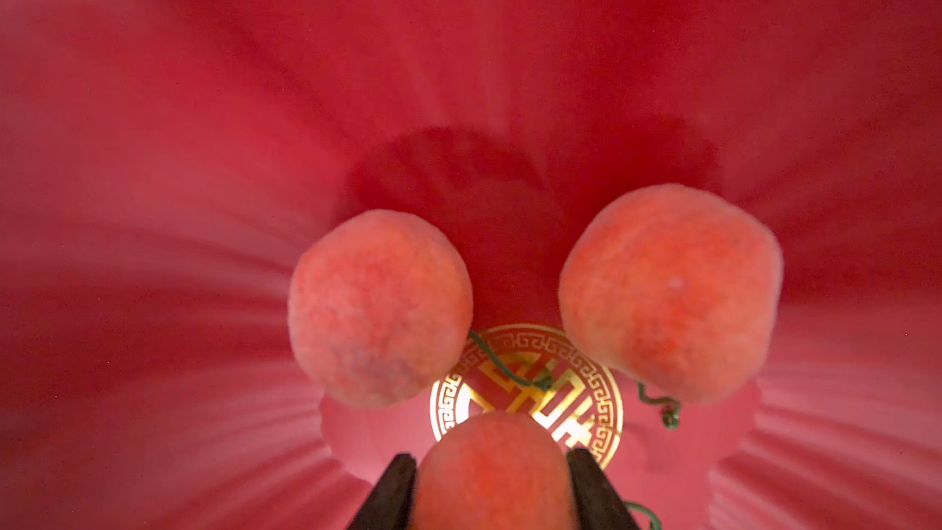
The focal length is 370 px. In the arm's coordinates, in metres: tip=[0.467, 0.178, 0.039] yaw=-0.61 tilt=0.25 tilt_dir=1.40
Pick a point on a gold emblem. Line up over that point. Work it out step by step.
Gold emblem: at (578, 408)
Spot straight below the gripper: (501, 417)
Offset right in the image: about 0.024 m
Offset up in the image: about 0.004 m
Image right, in the arm's axes = (cos(yaw), sin(yaw)) = (cos(-0.61), sin(-0.61)) = (0.820, -0.573)
Image up, in the arm's axes = (-sin(yaw), cos(yaw)) = (0.573, 0.820)
Move = offset right * image right + offset up * image up = 0.024 * (0.820, -0.573) + 0.004 * (0.573, 0.820) = (0.022, -0.010) m
New position = tip + move = (0.467, 0.178) + (0.022, -0.010) = (0.489, 0.168) m
Length of the move = sqrt(0.022^2 + (-0.010)^2) = 0.024 m
Lined up to begin with (within 0.02 m)? 0.024 >= 0.02, so no
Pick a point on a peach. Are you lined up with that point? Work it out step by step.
Peach: at (379, 306)
Spot straight below the gripper: (501, 417)
Offset right in the image: about -0.021 m
Offset up in the image: about 0.048 m
Image right, in the arm's axes = (cos(yaw), sin(yaw)) = (cos(-0.61), sin(-0.61)) = (0.820, -0.573)
Image up, in the arm's axes = (-sin(yaw), cos(yaw)) = (0.573, 0.820)
Move = offset right * image right + offset up * image up = -0.021 * (0.820, -0.573) + 0.048 * (0.573, 0.820) = (0.010, 0.051) m
New position = tip + move = (0.467, 0.178) + (0.010, 0.051) = (0.477, 0.229) m
Length of the move = sqrt(0.010^2 + 0.051^2) = 0.052 m
Lined up (within 0.02 m)? 0.052 >= 0.02, so no
